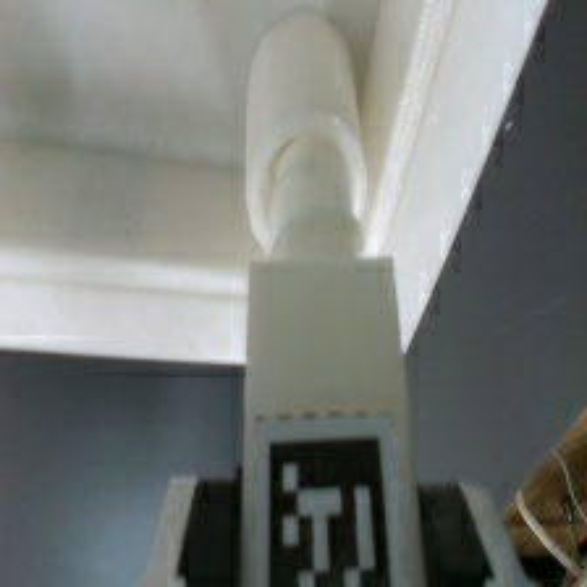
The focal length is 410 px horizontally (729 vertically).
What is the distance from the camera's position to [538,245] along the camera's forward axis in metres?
0.175

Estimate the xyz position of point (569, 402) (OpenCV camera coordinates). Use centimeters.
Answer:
(15.9, 3.7, 24.2)

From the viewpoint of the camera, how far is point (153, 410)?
0.691 ft

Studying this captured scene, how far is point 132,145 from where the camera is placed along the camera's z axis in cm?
13.2

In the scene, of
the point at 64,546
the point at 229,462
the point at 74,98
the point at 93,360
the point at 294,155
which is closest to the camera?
the point at 294,155

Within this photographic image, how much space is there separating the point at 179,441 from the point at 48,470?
0.074 meters

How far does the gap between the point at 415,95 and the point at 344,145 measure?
0.018 meters

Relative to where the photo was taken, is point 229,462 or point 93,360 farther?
point 229,462

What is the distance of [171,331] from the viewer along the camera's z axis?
134 millimetres

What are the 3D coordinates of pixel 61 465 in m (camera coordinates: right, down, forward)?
(-0.130, 0.055, 0.229)

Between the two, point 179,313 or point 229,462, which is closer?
point 179,313

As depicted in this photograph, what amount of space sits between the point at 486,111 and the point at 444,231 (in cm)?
2.5

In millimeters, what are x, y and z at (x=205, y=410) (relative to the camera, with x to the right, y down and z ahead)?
(-48, 35, 214)

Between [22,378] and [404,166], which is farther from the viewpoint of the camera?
[22,378]

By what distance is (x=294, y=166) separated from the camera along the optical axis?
100mm

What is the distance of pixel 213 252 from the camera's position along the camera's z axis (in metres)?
0.125

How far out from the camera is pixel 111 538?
0.279 meters

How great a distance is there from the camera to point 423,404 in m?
0.229

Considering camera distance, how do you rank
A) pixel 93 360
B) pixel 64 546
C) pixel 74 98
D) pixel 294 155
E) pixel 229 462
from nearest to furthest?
pixel 294 155, pixel 74 98, pixel 93 360, pixel 229 462, pixel 64 546

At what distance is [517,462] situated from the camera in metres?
0.273

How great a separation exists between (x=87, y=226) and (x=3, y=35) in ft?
0.119

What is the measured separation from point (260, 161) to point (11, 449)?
19.2 cm

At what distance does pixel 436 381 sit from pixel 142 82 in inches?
6.50
